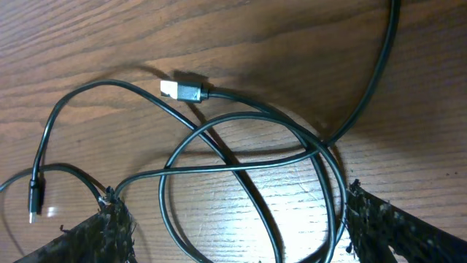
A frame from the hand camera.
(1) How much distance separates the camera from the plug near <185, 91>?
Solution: 16.5 centimetres.
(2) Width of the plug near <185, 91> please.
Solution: 1.3 centimetres.
